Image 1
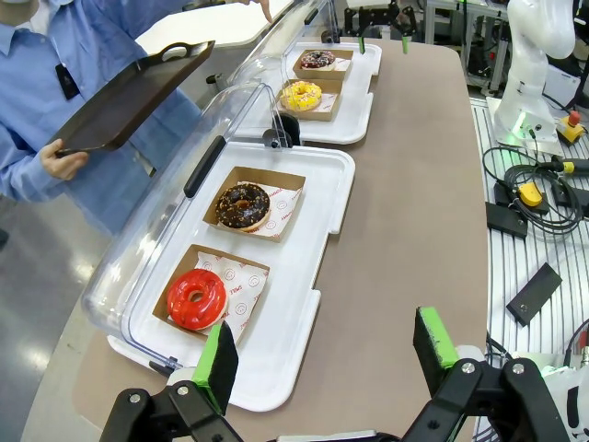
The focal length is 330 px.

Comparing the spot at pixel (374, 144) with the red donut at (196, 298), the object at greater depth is the spot at pixel (374, 144).
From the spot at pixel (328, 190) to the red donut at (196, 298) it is 0.28 m.
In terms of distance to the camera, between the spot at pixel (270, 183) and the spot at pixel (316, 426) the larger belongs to the spot at pixel (270, 183).
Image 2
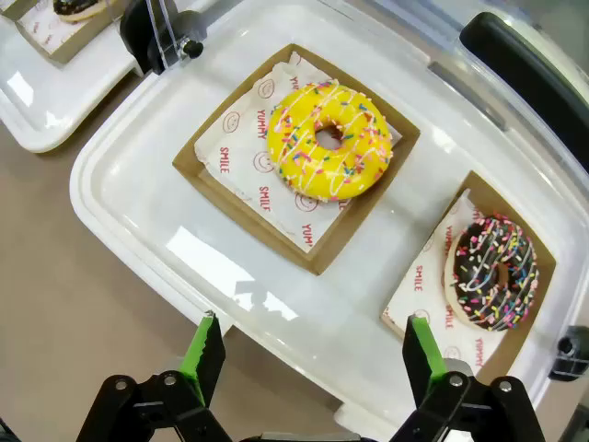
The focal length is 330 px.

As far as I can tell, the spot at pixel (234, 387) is 0.23 m from the camera.
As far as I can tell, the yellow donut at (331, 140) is 0.25 m from the camera.
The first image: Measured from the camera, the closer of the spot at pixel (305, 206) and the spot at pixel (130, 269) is the spot at pixel (130, 269).
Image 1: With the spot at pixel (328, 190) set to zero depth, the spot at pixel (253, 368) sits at -0.16 m.
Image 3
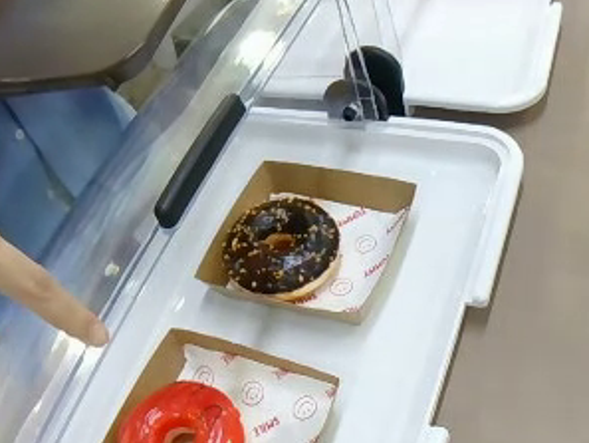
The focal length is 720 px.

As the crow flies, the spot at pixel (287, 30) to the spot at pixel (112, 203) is 0.17 m.
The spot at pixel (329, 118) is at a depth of 0.64 m.
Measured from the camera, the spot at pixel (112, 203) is 0.39 m away.
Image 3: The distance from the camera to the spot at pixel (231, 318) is 0.55 m.
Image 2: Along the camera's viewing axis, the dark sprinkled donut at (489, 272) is 0.22 m out.
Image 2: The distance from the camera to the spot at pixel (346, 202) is 0.25 m.
